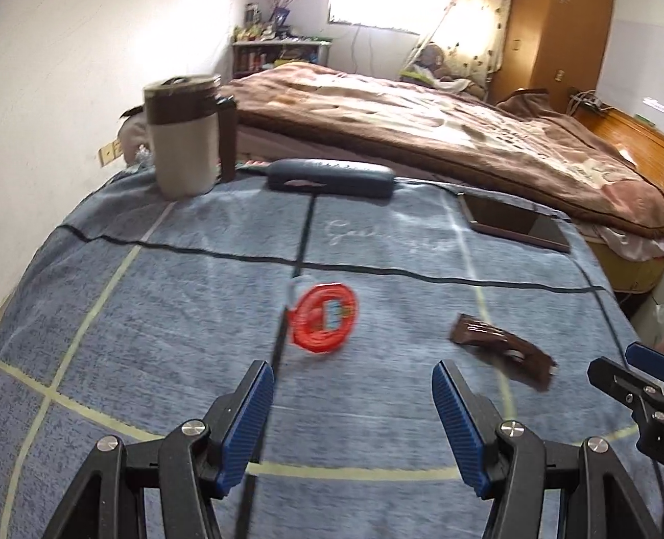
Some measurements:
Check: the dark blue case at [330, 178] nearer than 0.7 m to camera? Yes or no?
yes
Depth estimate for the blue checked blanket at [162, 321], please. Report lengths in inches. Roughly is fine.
Close to 8 in.
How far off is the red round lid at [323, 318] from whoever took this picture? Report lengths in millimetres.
About 185 mm from the camera.
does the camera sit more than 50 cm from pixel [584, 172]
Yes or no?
yes
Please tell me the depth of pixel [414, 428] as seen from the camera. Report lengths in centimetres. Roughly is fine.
16 cm or so.
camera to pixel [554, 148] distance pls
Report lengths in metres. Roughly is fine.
1.14 m, roughly.
